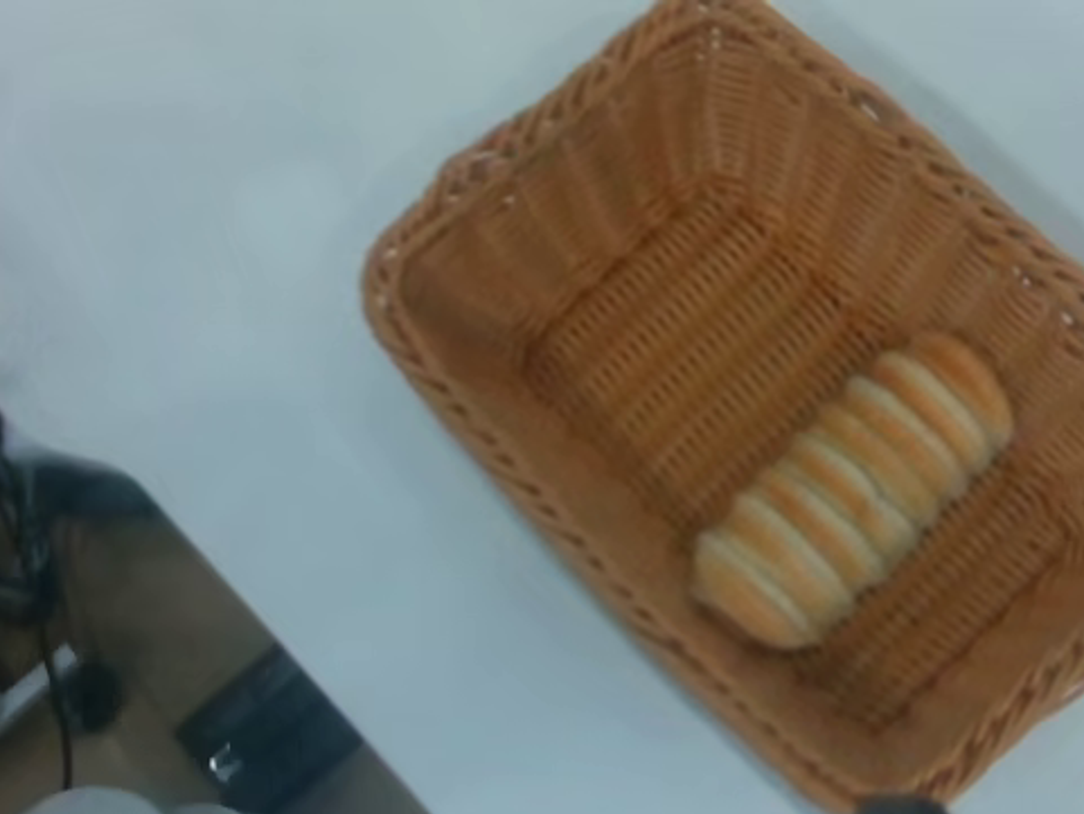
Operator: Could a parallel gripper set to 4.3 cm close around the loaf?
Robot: No.
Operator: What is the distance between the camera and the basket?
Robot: Roughly 56.6 cm.
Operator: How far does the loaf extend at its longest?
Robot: Roughly 14.1 cm.
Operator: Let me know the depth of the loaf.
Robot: Roughly 51.7 cm.
